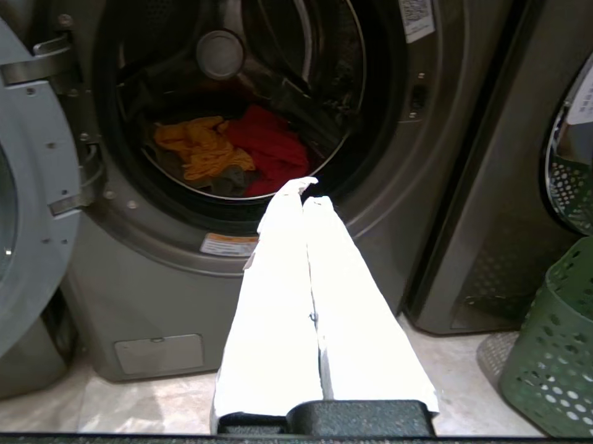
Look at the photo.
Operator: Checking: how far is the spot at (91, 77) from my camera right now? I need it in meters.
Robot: 0.473
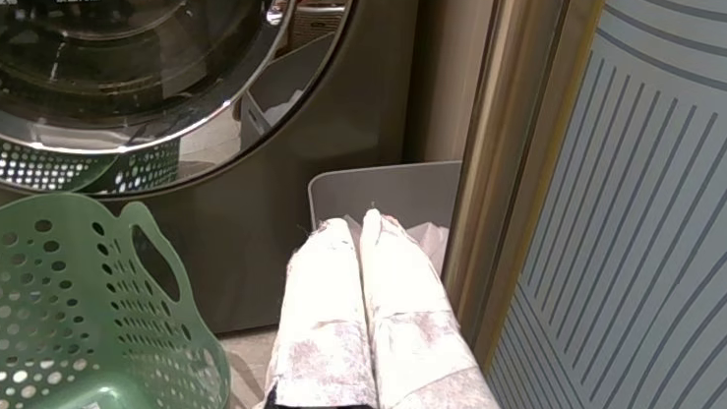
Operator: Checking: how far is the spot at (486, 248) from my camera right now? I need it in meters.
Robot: 0.317
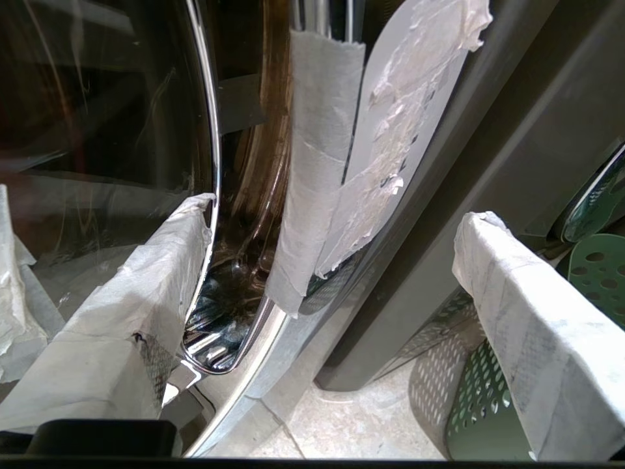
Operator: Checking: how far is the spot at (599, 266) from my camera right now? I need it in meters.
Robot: 0.546
